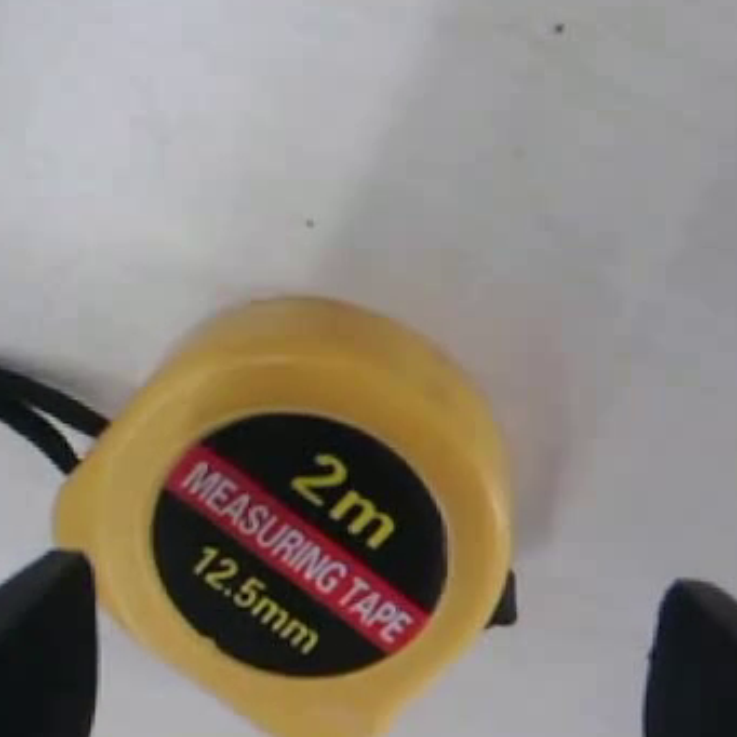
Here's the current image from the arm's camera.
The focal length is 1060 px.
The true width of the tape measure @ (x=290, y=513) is 5.7 centimeters.
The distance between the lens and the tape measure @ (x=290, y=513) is 14.2 centimeters.
